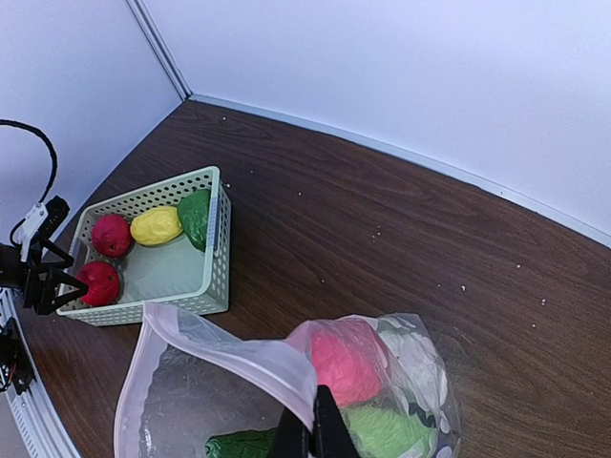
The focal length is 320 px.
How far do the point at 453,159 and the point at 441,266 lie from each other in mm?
184

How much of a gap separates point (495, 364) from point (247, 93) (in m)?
0.676

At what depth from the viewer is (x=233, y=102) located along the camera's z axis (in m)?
0.717

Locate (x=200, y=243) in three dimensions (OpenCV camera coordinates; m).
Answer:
(-0.157, 0.023, 0.444)

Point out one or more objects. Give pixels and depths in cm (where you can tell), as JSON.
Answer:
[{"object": "basket", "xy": [215, 277]}, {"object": "pink-red fruit", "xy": [346, 361], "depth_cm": 20.2}, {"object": "zipper", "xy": [236, 364], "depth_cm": 8.8}]

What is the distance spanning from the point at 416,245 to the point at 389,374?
0.239 meters

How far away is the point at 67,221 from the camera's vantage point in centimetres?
63.8

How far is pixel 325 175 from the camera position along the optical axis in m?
0.518

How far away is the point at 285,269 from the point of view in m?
0.441

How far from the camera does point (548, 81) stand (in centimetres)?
27.8

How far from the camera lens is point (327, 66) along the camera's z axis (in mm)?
475

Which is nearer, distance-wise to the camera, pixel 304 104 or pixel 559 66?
pixel 559 66

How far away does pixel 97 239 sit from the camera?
18.64 inches

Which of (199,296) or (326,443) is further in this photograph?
(199,296)

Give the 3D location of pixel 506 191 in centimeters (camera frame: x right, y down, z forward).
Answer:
(29.6, -5.4, 42.6)

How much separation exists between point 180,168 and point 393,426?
59.5 centimetres

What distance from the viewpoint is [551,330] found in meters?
0.308

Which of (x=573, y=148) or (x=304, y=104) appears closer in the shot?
(x=573, y=148)
